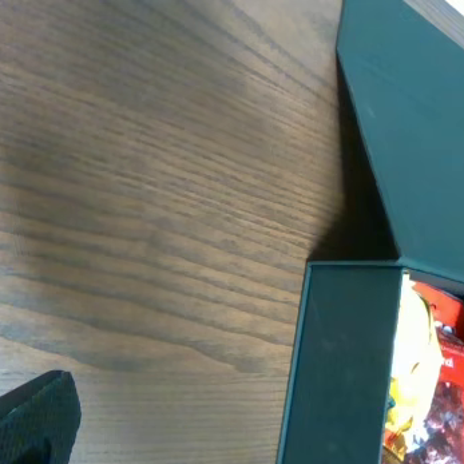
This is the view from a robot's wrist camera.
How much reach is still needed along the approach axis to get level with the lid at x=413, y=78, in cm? 33.3 cm
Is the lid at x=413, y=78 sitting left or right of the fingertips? right
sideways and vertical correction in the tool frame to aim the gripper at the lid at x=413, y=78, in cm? 12.3 cm to the right, then 3.4 cm up
